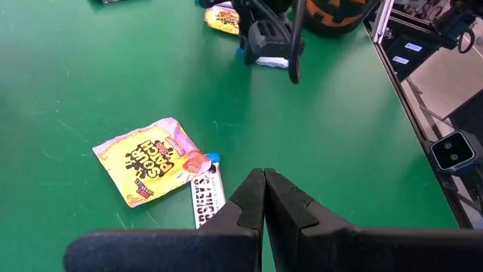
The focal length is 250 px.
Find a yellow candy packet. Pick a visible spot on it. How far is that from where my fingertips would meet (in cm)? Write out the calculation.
Where the fingertips would meet: pixel (265, 180), depth ≈ 11.0 cm
Yellow candy packet: pixel (152, 159), depth ≈ 21.9 cm
Ahead = object depth − fingertip depth = 21.9 − 11.0 = 10.9 cm
Right of the fingertips ≈ -9.2 cm
Down from the fingertips ≈ 0.0 cm
Straight-line distance = √(ahead² + right² + down²) = √(10.9² + (-9.2)² + 0.0²) = 14.3 cm
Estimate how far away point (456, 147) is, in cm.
31.7
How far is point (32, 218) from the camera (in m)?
0.18
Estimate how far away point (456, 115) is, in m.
1.98
